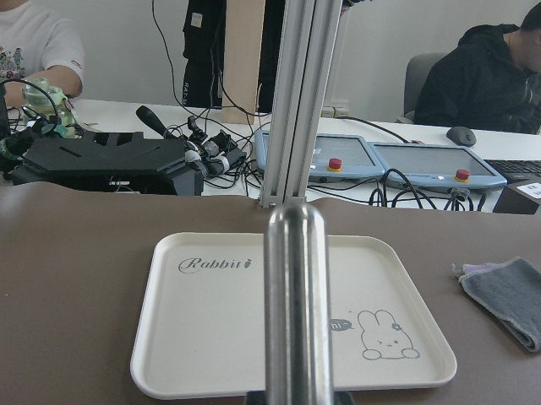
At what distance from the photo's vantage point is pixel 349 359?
38.2cm

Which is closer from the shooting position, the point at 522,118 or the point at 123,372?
the point at 123,372

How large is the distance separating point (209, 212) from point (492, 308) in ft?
1.242

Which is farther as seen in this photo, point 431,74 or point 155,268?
point 431,74

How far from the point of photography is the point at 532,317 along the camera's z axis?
444 mm

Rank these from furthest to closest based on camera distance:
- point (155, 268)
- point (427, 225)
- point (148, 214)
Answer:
point (427, 225), point (148, 214), point (155, 268)

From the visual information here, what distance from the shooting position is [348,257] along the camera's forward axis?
51.5 cm

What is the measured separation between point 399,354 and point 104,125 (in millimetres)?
947

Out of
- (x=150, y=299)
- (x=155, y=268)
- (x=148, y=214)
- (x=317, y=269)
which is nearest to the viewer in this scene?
(x=317, y=269)

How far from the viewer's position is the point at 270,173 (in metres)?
0.565

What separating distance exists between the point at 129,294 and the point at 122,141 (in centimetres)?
36.7

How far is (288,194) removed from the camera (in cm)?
58.3

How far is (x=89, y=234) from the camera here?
49.5cm

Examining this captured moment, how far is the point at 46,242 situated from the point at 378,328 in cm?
39.8

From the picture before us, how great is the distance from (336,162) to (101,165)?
1.625 ft

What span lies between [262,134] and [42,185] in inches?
23.00

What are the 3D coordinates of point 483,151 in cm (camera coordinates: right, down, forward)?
(63.0, -15.8, 116.2)

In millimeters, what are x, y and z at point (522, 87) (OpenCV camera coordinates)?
(929, -435, 1444)

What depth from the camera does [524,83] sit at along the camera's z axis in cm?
144.2

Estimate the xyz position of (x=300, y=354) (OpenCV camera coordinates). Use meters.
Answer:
(0.007, 0.037, 0.096)

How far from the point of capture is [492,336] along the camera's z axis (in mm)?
429

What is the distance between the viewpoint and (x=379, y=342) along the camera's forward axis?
0.403m

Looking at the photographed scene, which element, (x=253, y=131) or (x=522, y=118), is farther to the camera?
(x=522, y=118)
